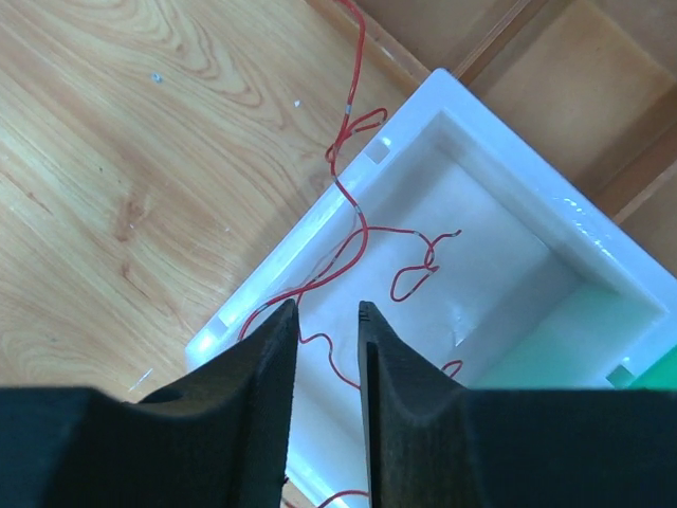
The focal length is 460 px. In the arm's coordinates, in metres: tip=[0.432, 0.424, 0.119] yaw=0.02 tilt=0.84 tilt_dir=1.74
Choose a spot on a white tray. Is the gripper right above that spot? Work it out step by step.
White tray: at (549, 304)
Spot straight below the gripper: (367, 281)
Offset right in the picture ≈ 0.091 m
Offset up in the picture ≈ -0.010 m
Picture right, in the arm's axes = (cos(yaw), sin(yaw)) = (cos(0.02), sin(0.02)) = (1.000, 0.020)
Picture up, in the arm's axes = (-sin(yaw), cos(yaw)) = (-0.020, 1.000)
Move = offset right × picture right + offset up × picture up = 0.091 × (1.000, 0.020) + (-0.010) × (-0.020, 1.000) = (0.091, -0.008) m
New position = tip + move = (0.432, 0.424) + (0.091, -0.008) = (0.523, 0.416) m
Distance to move = √(0.091² + (-0.008)²) = 0.091 m
Lined up (within 0.02 m)? 0.091 ≥ 0.02, so no
